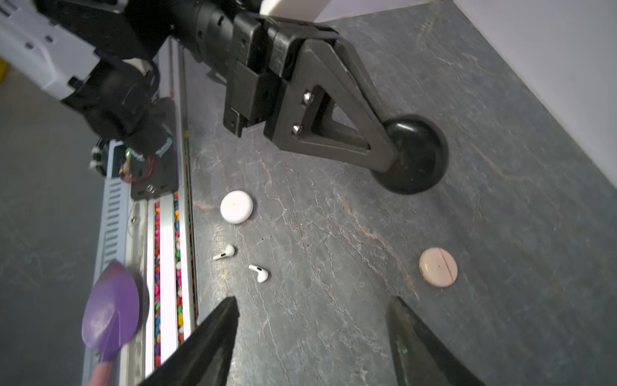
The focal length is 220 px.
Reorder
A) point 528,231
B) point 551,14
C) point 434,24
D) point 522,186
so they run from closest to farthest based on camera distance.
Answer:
point 528,231, point 522,186, point 551,14, point 434,24

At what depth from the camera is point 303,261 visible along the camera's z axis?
0.321m

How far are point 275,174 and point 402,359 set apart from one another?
12.66 inches

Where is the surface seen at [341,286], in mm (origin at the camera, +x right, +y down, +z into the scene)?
(43, 135, 309)

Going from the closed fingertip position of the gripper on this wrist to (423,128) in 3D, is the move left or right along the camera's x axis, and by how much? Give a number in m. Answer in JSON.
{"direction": "right", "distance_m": 0.066}

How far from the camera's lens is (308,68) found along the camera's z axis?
0.390ft

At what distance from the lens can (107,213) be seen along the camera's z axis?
346 millimetres

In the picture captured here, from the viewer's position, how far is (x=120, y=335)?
27.7 cm

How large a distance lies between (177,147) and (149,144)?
0.227 feet

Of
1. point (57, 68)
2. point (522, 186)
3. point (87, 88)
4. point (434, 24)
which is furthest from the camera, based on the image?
point (434, 24)

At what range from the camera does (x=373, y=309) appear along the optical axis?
0.299 meters

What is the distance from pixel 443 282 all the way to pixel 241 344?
0.918ft

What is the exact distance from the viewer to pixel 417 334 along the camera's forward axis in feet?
0.233

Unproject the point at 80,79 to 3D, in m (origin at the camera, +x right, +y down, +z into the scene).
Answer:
(-0.265, -0.113, 0.248)

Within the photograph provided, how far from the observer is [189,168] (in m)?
0.383

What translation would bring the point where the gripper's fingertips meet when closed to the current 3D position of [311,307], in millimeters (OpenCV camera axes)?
(1, 107, 204)

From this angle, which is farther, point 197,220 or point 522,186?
point 522,186

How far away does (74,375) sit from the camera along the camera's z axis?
0.268m

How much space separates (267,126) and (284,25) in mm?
57

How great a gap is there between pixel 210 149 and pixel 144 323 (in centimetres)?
26.0

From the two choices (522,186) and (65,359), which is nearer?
(65,359)

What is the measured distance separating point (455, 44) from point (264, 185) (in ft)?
1.781

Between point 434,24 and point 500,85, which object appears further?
point 434,24

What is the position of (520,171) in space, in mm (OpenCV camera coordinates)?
(370, -22, 383)

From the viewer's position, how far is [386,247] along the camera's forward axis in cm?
33.1

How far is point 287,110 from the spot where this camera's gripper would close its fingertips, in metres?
0.104

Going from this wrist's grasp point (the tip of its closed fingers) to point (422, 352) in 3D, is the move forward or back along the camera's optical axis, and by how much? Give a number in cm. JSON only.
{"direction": "back", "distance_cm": 2.8}
